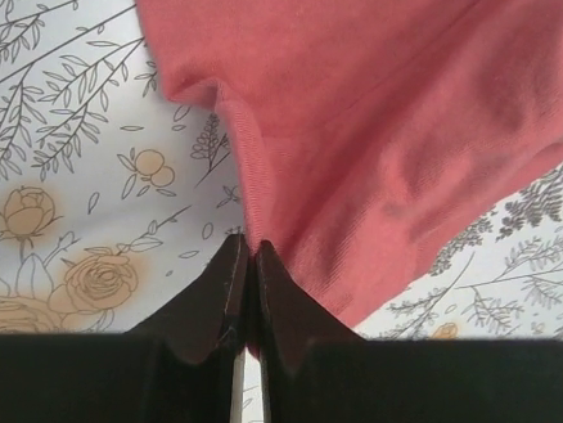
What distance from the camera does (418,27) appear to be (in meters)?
0.18

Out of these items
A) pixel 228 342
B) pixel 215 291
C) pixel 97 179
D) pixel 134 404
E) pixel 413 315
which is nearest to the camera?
pixel 134 404

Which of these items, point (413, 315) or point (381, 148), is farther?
point (413, 315)

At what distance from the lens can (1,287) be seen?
0.18m

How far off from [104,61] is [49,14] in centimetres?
2.0

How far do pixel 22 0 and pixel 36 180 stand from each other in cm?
5.7

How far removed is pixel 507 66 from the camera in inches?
7.18

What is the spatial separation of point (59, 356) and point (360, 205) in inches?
6.13

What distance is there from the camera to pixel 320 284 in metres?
0.18

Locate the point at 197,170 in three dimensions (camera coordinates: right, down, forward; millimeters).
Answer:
(-31, -15, 183)

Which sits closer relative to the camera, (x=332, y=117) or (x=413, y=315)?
(x=332, y=117)

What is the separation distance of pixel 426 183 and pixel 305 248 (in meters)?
0.05

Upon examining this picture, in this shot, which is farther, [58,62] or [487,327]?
[487,327]

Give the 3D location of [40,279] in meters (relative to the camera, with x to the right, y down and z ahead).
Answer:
(-0.089, 0.025, 0.181)

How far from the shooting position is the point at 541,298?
0.986ft

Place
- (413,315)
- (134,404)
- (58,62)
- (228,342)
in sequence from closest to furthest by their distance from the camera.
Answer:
1. (134,404)
2. (228,342)
3. (58,62)
4. (413,315)

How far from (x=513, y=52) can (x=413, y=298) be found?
0.13 m

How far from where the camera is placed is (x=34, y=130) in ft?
0.51

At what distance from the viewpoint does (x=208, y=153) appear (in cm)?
18.2

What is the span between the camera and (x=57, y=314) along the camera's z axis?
0.19 meters

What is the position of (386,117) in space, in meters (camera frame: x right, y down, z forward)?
(0.039, -0.035, 0.188)

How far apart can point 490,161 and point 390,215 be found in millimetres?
42

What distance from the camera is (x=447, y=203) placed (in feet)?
0.65
